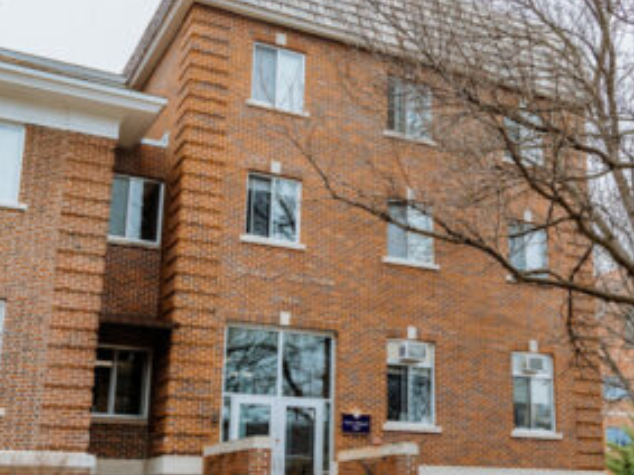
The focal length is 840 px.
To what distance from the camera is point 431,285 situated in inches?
738

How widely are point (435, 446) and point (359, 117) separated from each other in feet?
24.4

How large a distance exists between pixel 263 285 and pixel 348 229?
8.00 ft

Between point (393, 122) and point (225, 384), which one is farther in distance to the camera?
point (393, 122)

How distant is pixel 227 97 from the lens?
17502mm

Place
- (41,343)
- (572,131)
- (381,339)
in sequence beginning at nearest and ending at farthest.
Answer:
(572,131), (41,343), (381,339)

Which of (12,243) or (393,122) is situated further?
(393,122)

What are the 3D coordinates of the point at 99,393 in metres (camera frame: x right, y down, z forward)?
(-4.22, 3.05, 16.67)

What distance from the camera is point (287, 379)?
16809 mm

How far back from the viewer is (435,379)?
1815 centimetres

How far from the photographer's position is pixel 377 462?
14757 millimetres

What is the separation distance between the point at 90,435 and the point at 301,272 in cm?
514

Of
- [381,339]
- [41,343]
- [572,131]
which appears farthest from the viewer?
[381,339]

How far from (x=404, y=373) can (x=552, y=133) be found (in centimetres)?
767

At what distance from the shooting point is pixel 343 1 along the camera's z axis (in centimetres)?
1902

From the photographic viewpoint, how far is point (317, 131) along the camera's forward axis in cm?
1825

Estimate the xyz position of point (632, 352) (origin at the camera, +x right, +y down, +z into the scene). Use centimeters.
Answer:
(955, 349, 2458)

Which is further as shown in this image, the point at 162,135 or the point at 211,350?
the point at 162,135

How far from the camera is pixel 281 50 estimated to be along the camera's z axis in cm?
1842

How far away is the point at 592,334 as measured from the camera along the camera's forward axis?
801 inches

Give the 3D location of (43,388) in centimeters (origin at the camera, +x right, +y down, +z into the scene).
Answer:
(-464, 259, 1462)

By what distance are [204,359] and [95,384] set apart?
2482mm

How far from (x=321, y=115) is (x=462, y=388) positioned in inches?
267
